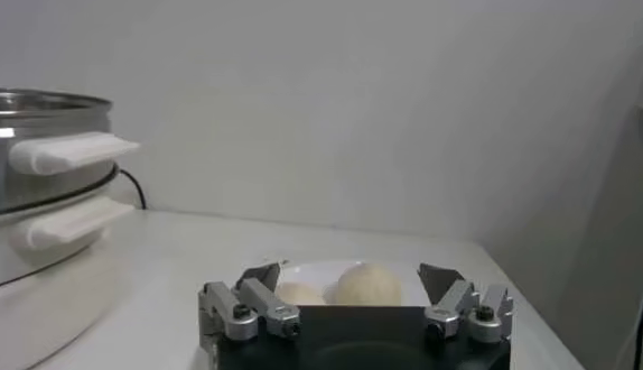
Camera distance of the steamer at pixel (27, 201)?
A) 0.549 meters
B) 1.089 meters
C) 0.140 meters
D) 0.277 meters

D

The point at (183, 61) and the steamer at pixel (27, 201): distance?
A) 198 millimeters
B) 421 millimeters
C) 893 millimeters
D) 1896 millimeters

B

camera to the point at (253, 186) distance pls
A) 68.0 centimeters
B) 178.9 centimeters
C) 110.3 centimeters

A

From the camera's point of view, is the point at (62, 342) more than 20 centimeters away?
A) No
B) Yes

B

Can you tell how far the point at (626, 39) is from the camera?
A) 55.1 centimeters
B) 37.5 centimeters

A

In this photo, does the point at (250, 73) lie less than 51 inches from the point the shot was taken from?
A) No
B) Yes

B

